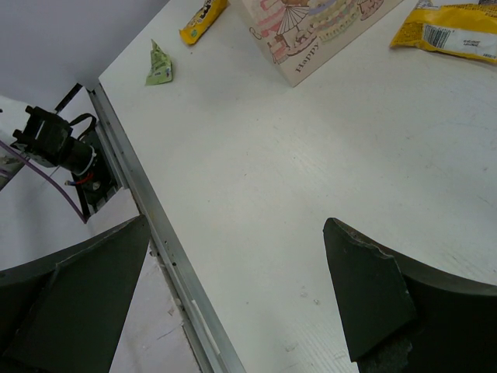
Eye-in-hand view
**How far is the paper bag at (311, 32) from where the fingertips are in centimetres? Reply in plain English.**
Distance from the fingertips to the paper bag at (311, 32): 34.0 cm.

